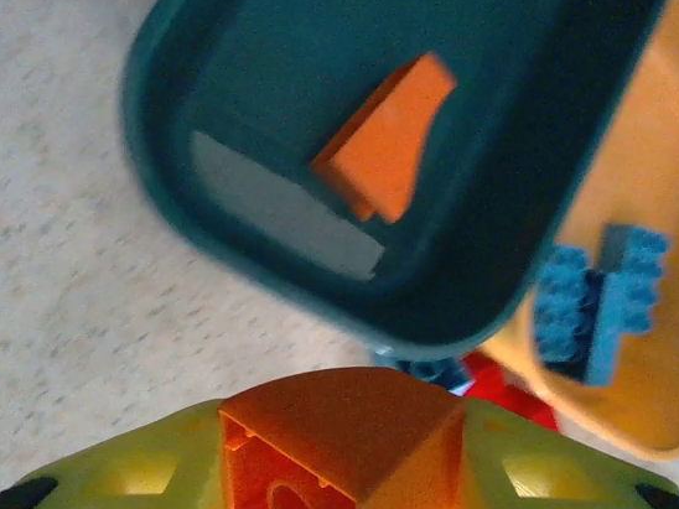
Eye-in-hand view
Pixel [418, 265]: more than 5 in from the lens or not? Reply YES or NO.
YES
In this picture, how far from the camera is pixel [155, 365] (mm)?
207
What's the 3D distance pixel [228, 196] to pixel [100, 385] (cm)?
9.6
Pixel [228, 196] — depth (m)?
0.208
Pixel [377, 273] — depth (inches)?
9.3
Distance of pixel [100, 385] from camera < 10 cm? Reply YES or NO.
NO
